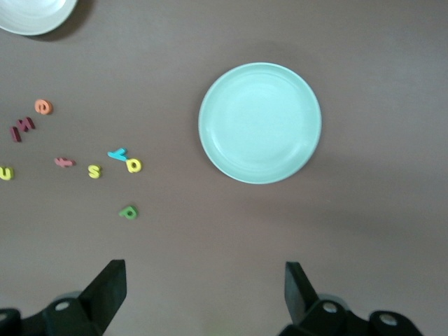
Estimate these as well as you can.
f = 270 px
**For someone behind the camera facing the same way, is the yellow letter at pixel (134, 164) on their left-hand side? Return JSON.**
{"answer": "yes"}

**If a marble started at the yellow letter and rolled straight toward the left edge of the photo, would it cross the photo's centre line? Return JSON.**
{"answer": "no"}

